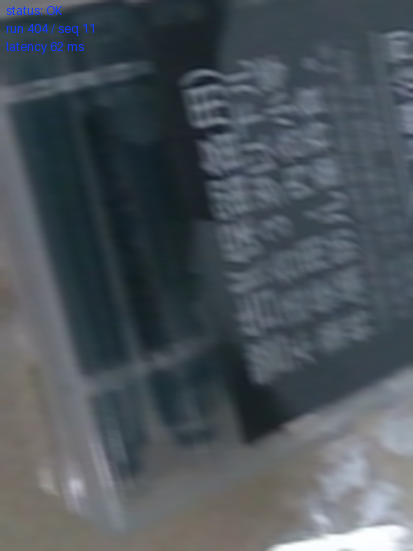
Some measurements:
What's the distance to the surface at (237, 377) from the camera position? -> 92 millimeters
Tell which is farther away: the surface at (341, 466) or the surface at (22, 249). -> the surface at (341, 466)
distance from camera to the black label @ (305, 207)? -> 95 millimeters
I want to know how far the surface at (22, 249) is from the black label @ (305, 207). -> 33 millimeters
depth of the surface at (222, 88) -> 89 millimeters
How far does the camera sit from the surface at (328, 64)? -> 96 millimeters
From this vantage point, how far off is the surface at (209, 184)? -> 89 millimeters
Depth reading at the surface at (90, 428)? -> 88 millimeters
